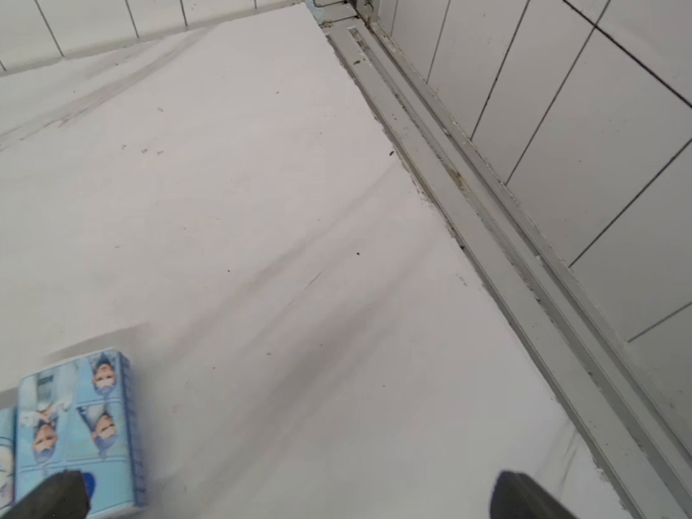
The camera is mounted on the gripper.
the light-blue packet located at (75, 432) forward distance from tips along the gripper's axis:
8 cm
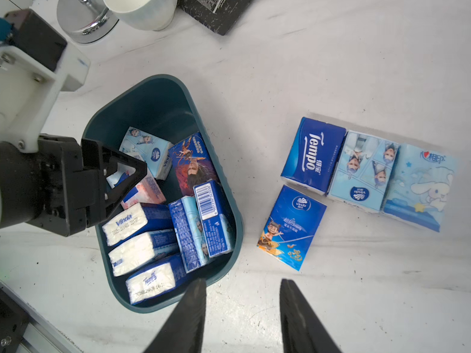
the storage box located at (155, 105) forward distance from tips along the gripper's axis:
24 cm
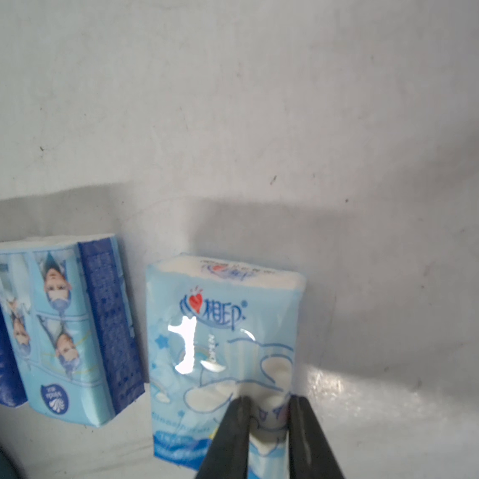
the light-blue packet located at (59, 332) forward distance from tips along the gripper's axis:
2 cm
